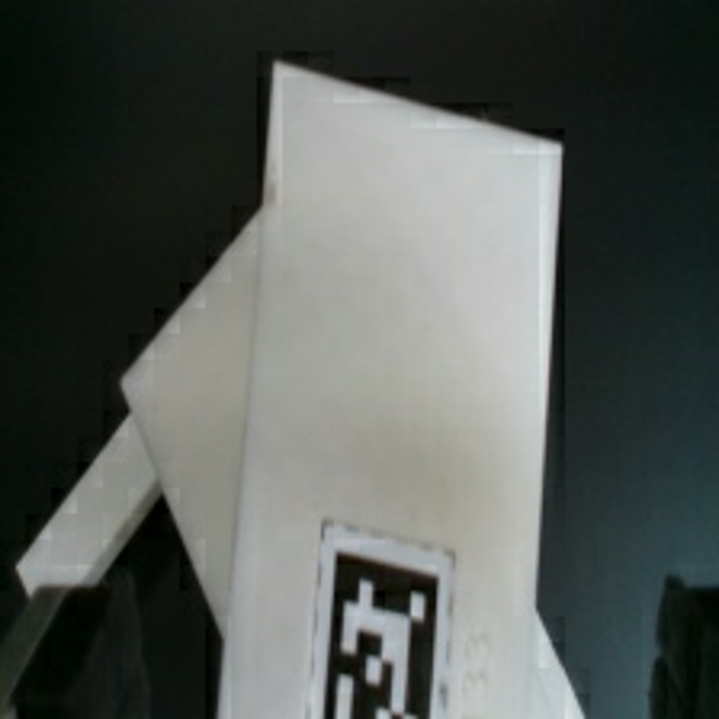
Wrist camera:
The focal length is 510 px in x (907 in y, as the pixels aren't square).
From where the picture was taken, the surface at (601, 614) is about 268 mm away.
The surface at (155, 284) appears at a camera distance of 258 mm.
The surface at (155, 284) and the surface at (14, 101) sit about 88 mm from each other.
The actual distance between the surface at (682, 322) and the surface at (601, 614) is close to 101 mm.
